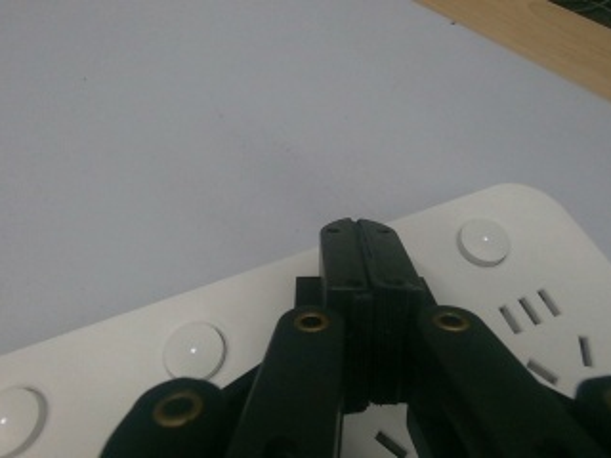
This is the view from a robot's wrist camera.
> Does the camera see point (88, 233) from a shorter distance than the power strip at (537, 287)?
nope
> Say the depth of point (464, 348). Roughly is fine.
6 centimeters
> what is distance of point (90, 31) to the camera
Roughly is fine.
22 centimeters
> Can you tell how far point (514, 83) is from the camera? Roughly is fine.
20 centimeters
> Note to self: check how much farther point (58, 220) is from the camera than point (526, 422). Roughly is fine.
11 centimeters
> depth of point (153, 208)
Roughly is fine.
16 centimeters
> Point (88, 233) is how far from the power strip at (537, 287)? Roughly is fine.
15 centimeters
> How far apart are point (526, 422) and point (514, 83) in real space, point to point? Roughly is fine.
20 centimeters
